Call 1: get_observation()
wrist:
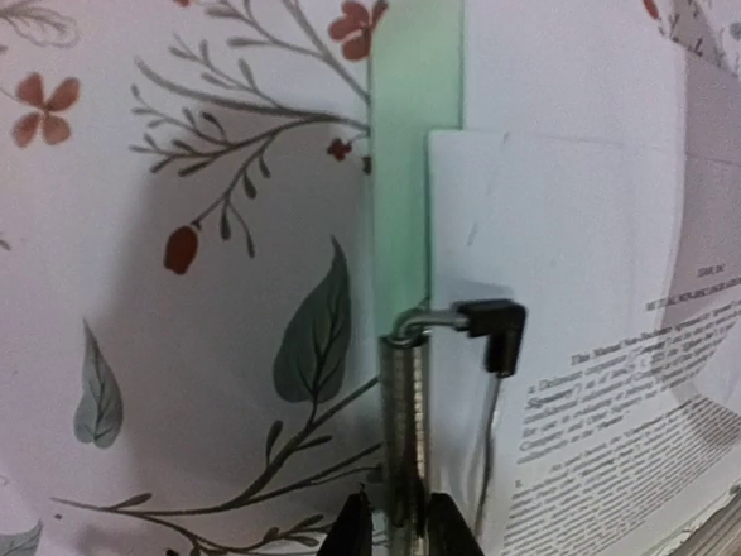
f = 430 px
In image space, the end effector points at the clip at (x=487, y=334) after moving up.
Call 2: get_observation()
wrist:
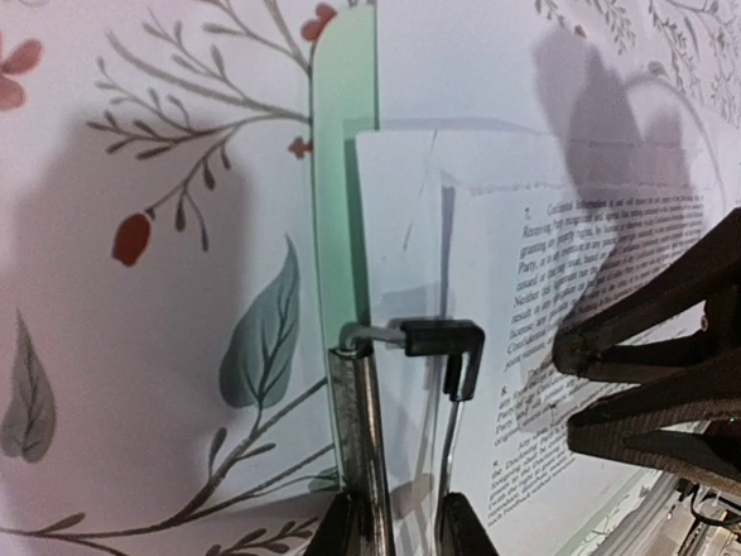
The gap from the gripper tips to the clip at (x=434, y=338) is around 5 centimetres.
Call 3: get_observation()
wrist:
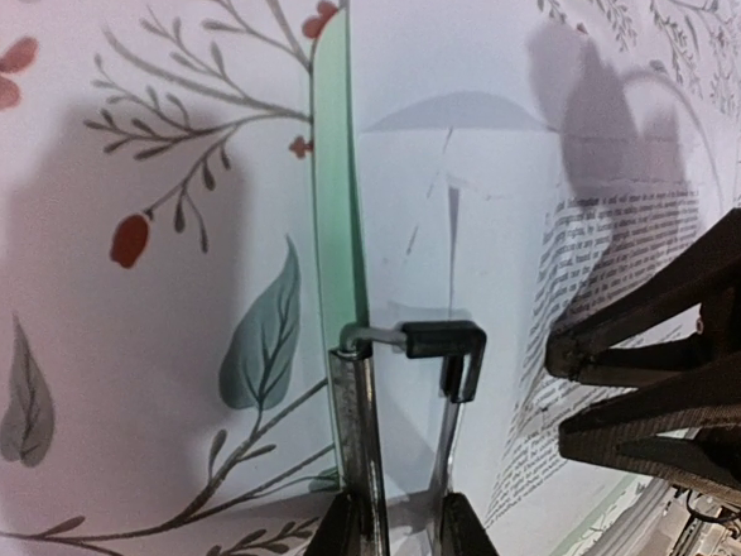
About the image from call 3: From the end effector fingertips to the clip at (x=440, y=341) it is 5 centimetres.
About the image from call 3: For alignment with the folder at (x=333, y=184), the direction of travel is left.
